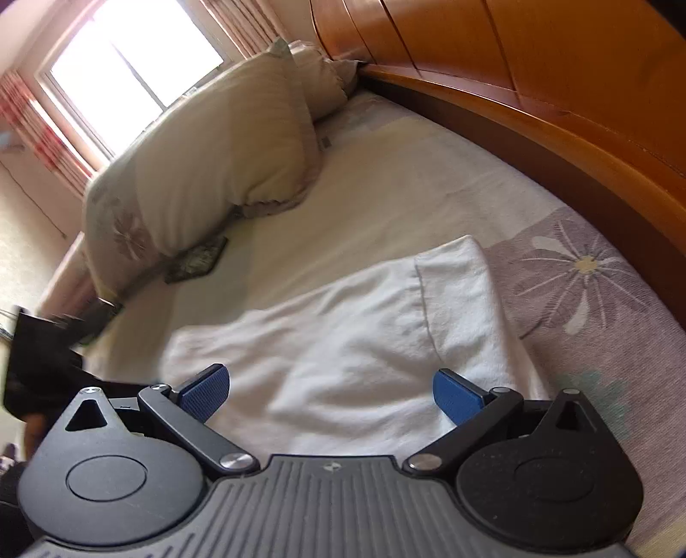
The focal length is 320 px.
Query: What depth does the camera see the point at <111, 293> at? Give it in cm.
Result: 66.0 cm
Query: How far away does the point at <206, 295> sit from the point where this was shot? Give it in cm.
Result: 43.0 cm
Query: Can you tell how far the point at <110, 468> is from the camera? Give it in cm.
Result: 4.6 cm
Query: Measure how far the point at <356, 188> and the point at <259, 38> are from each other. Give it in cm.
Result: 210.9 cm
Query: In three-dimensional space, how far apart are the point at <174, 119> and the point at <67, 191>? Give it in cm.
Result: 270.6 cm
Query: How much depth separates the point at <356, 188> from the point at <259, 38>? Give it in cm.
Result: 124.0 cm
